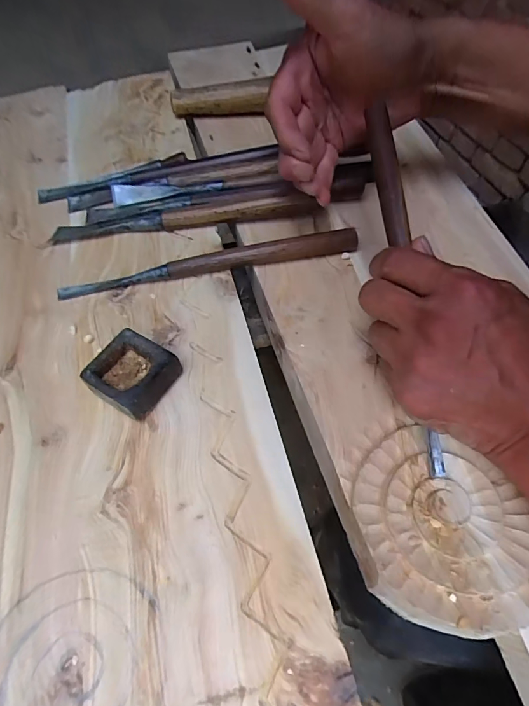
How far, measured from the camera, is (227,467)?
0.849 feet

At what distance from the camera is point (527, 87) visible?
302 millimetres

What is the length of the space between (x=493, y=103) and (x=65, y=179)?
400mm

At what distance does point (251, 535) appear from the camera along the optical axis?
23.6cm

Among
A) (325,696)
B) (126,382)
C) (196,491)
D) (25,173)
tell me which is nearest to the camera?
(325,696)

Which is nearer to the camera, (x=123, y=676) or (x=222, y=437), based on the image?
(x=123, y=676)

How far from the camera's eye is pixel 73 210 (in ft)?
1.322

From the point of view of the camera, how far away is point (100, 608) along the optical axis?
22.3 cm

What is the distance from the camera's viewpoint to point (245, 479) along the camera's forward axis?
0.254m

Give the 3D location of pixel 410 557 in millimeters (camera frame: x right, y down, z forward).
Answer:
(80, 112, 225)

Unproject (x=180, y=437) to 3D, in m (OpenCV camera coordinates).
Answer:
(-0.055, 0.055, 0.270)

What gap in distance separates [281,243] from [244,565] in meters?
0.235

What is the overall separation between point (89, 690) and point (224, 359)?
19.8 cm

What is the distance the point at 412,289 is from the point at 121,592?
0.775 feet

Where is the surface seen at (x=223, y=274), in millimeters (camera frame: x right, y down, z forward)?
(-34, -65, 342)

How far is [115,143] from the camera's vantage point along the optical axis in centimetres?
46.3

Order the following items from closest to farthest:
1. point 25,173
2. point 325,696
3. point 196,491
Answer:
point 325,696
point 196,491
point 25,173

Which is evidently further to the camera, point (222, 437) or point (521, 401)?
point (222, 437)

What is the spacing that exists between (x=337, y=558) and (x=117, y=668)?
16.5 centimetres

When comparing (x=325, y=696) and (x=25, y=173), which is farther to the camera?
(x=25, y=173)

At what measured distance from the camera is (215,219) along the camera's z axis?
0.368m

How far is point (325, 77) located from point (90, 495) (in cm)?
33.4

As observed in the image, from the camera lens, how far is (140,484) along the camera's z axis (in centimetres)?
25.6
